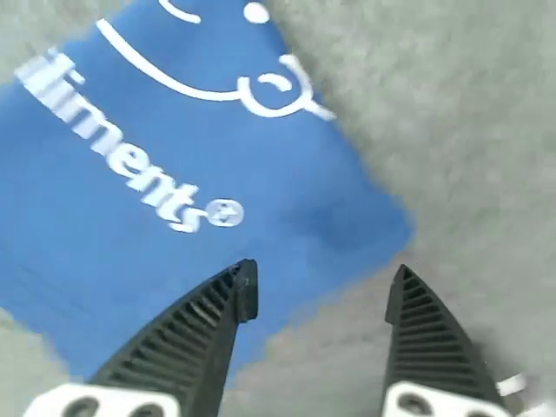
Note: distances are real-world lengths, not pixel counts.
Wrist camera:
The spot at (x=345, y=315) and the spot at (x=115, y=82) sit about 16 cm from each other.
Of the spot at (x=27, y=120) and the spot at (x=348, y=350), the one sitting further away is the spot at (x=348, y=350).
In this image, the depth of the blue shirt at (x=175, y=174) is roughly 19 cm.
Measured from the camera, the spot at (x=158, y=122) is 18 cm away.
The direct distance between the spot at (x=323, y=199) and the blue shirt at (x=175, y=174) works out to 7 cm.
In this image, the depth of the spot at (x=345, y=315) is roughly 21 cm.
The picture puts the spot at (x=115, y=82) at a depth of 17 cm.
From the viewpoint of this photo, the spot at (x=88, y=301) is 19 cm away.
